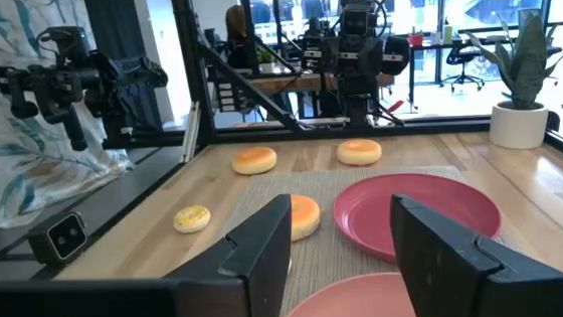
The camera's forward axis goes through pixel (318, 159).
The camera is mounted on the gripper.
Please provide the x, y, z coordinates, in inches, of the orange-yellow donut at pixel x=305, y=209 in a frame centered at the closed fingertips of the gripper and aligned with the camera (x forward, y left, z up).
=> (12.1, 0.9, -1.9)
